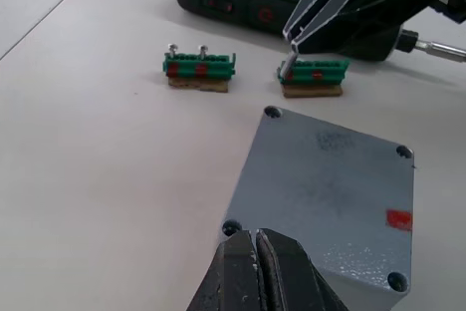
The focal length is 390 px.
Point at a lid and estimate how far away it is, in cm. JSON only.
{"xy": [326, 186], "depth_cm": 15.5}
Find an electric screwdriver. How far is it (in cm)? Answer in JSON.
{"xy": [236, 3], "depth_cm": 27.5}
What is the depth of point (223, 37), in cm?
30.1
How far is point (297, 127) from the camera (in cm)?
17.0
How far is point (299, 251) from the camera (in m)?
0.079
